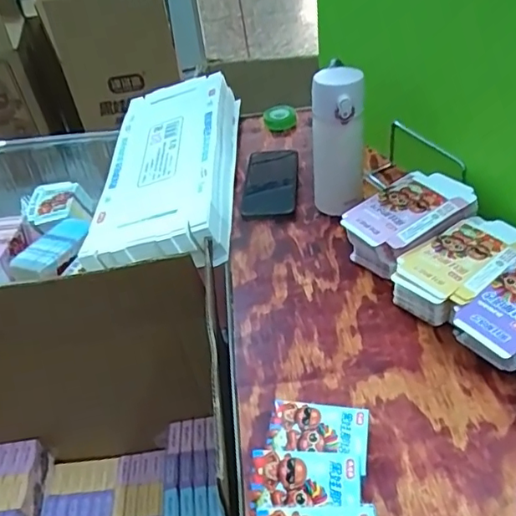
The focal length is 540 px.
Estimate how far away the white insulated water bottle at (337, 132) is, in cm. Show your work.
Opposite edges: (337, 66), (337, 217)
Actual span parallel to the image plane ~ 19.9 cm
Apparent span = 217 - 66 = 151 px
Distance = focal length * actual span / apparent span = 540 * 19.9 / 151 = 71.2 cm
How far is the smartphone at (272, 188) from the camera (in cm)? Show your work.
Opposite edges: (269, 151), (269, 217)
Actual span parallel to the image plane ~ 10.1 cm
Apparent span = 217 - 151 = 66 px
Distance = focal length * actual span / apparent span = 540 * 10.1 / 66 = 82.6 cm
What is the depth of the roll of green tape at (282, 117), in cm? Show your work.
Opposite edges: (263, 119), (297, 119)
Actual span parallel to the image plane ~ 6.0 cm
Apparent span = 297 - 263 = 34 px
Distance = focal length * actual span / apparent span = 540 * 6.0 / 34 = 95.3 cm
